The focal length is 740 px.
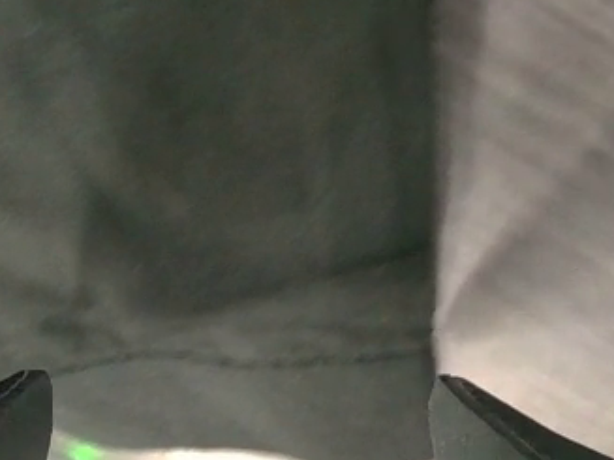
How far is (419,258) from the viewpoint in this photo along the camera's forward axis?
145 millimetres

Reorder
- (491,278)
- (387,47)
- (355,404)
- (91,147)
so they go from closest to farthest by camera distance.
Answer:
1. (387,47)
2. (91,147)
3. (491,278)
4. (355,404)

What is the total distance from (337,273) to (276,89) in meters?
0.042

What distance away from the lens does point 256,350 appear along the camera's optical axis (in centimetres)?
16.4

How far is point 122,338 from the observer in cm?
17.1

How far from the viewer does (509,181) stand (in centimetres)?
13.1

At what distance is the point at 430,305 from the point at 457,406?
2.9 centimetres

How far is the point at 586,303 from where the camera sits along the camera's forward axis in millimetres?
148

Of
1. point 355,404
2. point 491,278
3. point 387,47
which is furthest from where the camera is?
point 355,404

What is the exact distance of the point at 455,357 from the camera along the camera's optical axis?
0.171 meters

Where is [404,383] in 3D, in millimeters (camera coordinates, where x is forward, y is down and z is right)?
(173, 36, 23)

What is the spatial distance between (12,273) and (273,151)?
77 millimetres

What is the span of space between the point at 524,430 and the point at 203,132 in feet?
0.226

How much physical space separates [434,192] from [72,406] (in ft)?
0.417

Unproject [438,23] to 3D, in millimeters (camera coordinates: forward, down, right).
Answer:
(113, -30, 19)

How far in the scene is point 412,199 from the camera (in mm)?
132

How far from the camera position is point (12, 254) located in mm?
158

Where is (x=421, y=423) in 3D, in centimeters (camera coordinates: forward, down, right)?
(18.1, 4.8, 2.8)

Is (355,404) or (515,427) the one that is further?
(355,404)

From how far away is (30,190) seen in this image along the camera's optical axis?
0.461 ft

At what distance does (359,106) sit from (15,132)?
0.202 feet

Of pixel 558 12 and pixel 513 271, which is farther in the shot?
pixel 513 271

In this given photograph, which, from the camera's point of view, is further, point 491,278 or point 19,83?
point 491,278
